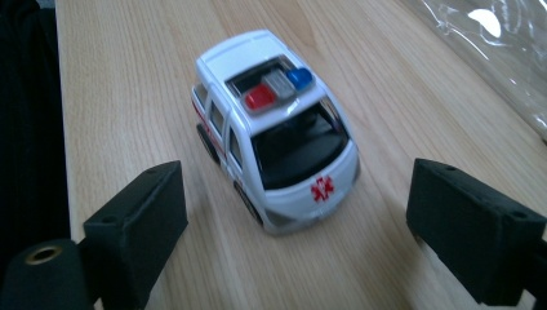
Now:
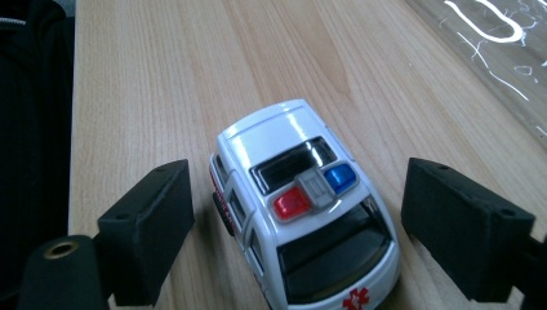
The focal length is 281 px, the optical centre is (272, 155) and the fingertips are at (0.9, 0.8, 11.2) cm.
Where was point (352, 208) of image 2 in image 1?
[312, 105]
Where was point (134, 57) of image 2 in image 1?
[115, 26]
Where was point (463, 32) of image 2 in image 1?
out of view
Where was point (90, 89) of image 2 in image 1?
[76, 56]
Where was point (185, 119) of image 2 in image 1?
[168, 75]
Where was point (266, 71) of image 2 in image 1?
[239, 31]
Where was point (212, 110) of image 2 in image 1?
[192, 66]
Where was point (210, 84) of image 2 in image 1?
[189, 46]
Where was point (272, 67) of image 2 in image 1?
[245, 28]
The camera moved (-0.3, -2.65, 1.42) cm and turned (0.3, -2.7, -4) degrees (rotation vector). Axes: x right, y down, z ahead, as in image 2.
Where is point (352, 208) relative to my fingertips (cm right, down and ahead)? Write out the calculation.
Same point in image 1: (312, 105)
Lens distortion: small
With the camera's turn undone = (312, 105) rotated by (-0.3, 2.7, 4) degrees = (329, 110)
Disparity in y = 110 - 208 = -98 px
Pixels from centre = 110 - 155 = -45 px
Depth = (focal length × move down - pixels from centre × move ahead) / disparity = (281 × (-2.65) - (-45) × 1.42) / (-98) = (-744.65 - (-63.9)) / (-98) = -680.75 / (-98) = 6.9 cm
Right of the camera = (x - centre x) × depth / focal length = (352 - 272) × 6.9 / 281 = 2.0 cm
Down from the camera = (y - centre y) × depth / focal length = (208 - 155) × 6.9 / 281 = 1.3 cm
Offset = (right, down, depth) - fingertips = (2.0, 1.3, 6.9) - (0.9, 0.8, 11.2) = (1.1, 0.5, -4.3) cm
Is that point where the fingertips would close? maybe
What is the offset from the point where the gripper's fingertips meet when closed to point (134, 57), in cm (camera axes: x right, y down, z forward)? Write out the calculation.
Same point in image 1: (115, 26)
Lens distortion: small
With the camera's turn undone = (115, 26) rotated by (-0.3, 2.7, 4) degrees = (141, 21)
Disparity in y = 21 - 57 = -36 px
Pixels from centre = 21 - 155 = -134 px
Depth = (focal length × move down - pixels from centre × move ahead) / disparity = (281 × (-2.65) - (-134) × 1.42) / (-36) = (-744.65 - (-190.28)) / (-36) = -554.37 / (-36) = 15.4 cm
Right of the camera = (x - centre x) × depth / focal length = (134 - 272) × 15.4 / 281 = -7.6 cm
Down from the camera = (y - centre y) × depth / focal length = (57 - 155) × 15.4 / 281 = -5.4 cm
Offset = (right, down, depth) - fingertips = (-7.6, -5.4, 15.4) - (0.9, 0.8, 11.2) = (-8.5, -6.2, 4.2) cm
Is that point where the fingertips would close? no
